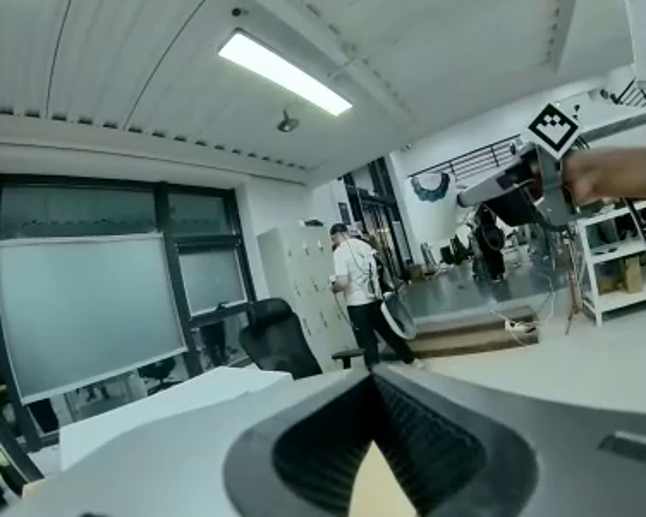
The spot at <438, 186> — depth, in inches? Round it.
Roughly 13 inches.

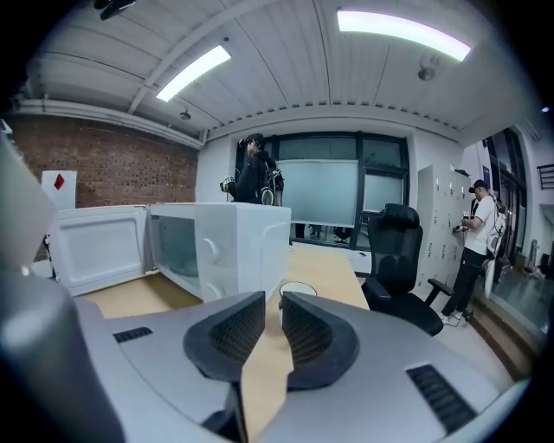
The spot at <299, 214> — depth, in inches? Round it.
Roughly 104 inches.

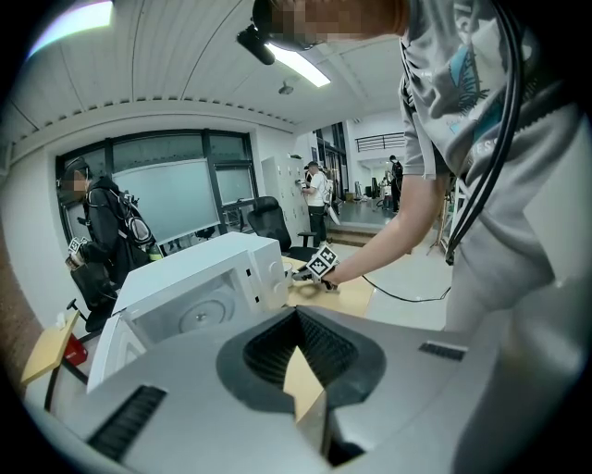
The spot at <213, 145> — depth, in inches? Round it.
Roughly 88 inches.

